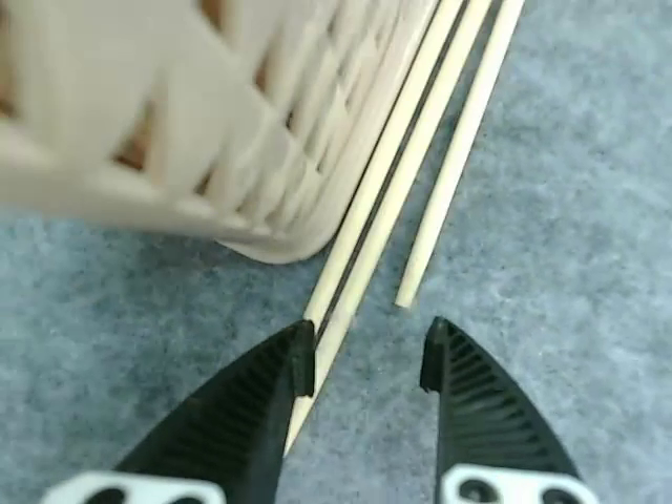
line length the point at (5, 303) to the single chopstick located at (462, 158): 15 cm
Euclidean the point at (326, 302)–the point at (89, 386): 8 cm
3D dist the point at (449, 132) to the point at (434, 68): 2 cm
the point at (641, 171) distance from the point at (216, 290): 13 cm
depth at the point at (449, 132): 14 cm
